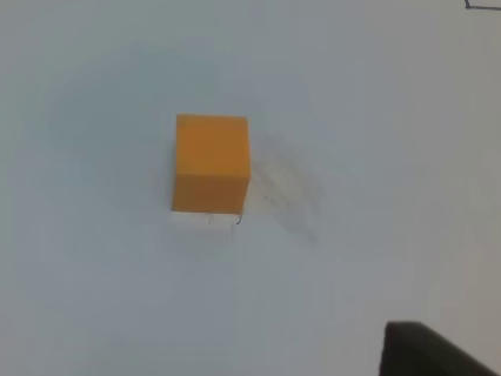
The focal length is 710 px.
1. Camera distance of the orange cube at (213, 161)? In m, please. A rough figure will do.
The camera is 0.37 m from the orange cube at (213, 161).
2. Estimate the orange cube at (213, 161)'s real width, not how big it looks in the image. In m, please. A rough figure will do.
Somewhere near 0.04 m.
